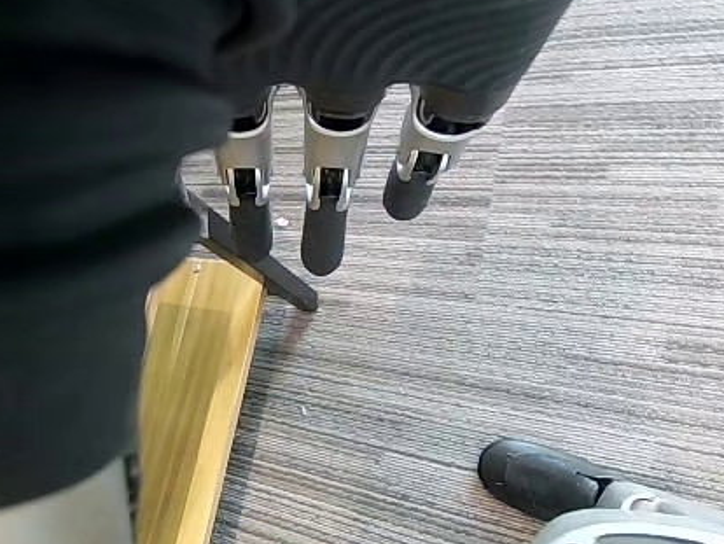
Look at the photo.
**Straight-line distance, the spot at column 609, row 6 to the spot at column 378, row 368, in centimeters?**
49 cm

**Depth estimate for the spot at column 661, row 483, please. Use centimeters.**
50 cm

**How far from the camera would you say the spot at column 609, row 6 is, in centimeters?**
64 cm

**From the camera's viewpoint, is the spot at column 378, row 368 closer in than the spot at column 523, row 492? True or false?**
False

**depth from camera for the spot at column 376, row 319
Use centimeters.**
61 cm

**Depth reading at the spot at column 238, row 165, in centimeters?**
13 cm

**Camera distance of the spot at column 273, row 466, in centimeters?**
60 cm

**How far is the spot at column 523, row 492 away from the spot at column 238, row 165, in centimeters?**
48 cm

